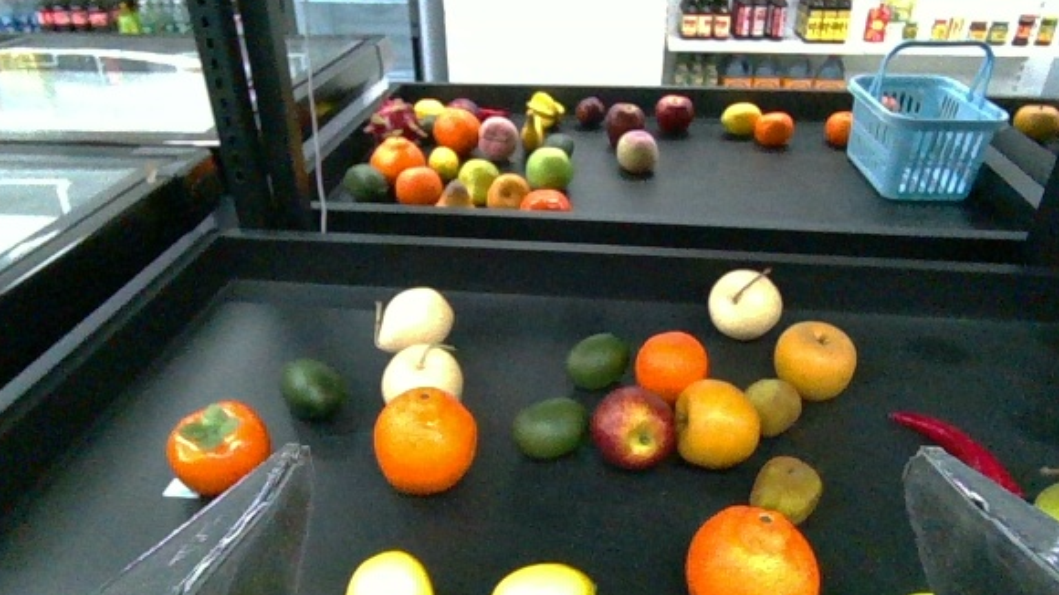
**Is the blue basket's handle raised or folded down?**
The blue basket's handle is raised.

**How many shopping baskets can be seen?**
There is one shopping basket.

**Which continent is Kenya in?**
Africa.

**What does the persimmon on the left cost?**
Can't tell from the photo.

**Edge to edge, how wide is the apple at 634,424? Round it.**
0.08m

